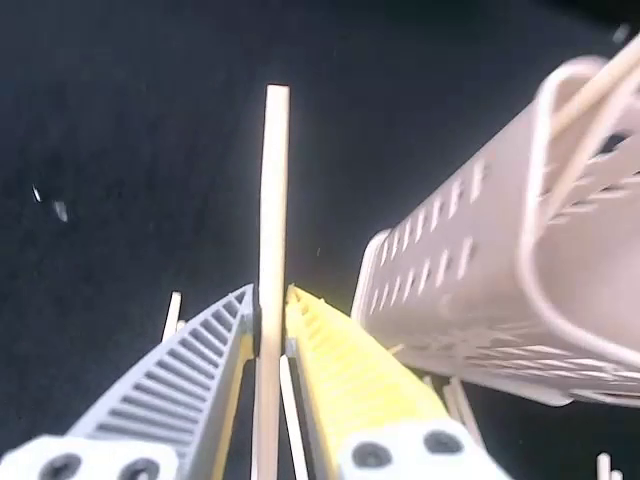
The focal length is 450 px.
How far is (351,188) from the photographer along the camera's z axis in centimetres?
26.6

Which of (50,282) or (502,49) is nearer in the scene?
(50,282)

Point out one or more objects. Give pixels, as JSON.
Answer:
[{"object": "basket", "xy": [480, 271]}]

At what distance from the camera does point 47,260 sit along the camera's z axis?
232 millimetres

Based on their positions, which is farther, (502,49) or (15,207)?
(502,49)

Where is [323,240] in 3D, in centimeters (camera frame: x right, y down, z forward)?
(0.8, 0.4, 25.5)

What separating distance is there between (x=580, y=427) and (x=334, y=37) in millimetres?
270

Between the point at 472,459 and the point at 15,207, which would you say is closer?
the point at 472,459

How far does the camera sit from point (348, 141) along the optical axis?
273mm

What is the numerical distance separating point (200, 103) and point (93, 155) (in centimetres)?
6.6

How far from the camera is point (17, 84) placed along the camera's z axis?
25.3 centimetres

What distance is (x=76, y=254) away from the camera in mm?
235

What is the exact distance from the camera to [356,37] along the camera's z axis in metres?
0.293

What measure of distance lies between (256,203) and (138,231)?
0.065m

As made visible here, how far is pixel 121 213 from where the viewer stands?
0.243 metres

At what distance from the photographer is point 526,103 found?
300 mm

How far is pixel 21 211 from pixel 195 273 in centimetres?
9.4

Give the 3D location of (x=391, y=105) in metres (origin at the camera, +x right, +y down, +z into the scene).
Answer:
(0.051, -0.080, 0.284)
